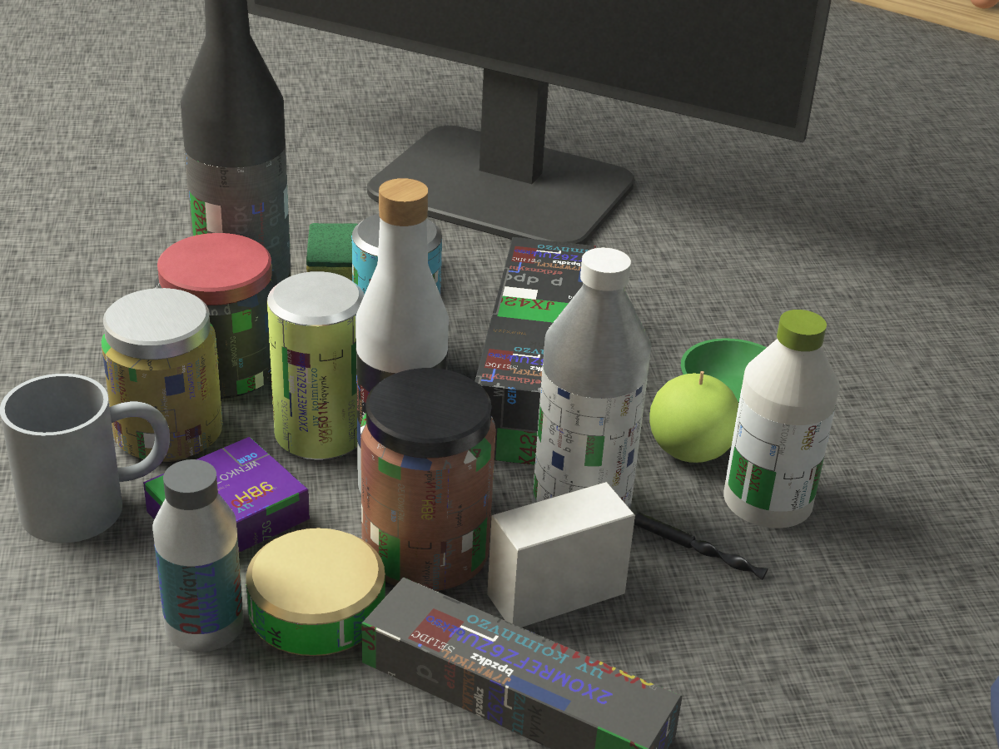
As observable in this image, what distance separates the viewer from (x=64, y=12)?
5.559 feet

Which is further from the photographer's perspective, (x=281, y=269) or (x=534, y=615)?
(x=281, y=269)

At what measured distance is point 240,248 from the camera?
1.083 m

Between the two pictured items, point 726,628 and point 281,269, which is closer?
point 726,628

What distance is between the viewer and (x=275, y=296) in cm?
98.6

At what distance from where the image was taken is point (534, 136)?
1349 mm

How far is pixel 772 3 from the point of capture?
1.176 m

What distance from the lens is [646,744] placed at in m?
0.795

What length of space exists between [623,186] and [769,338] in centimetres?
26.0

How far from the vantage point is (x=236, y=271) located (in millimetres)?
1056

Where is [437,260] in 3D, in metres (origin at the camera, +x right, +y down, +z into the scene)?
(-0.045, -0.083, 1.067)

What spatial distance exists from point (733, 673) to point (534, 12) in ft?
2.095

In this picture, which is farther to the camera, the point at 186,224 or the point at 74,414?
the point at 186,224

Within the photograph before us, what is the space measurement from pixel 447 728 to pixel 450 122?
0.805m

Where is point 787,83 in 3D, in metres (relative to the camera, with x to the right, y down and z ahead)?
(0.238, -0.241, 1.205)

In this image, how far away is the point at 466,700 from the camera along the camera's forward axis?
849 mm

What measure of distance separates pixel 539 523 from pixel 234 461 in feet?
0.755

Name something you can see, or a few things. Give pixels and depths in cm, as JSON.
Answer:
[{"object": "mug", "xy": [73, 460], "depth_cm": 92.2}]
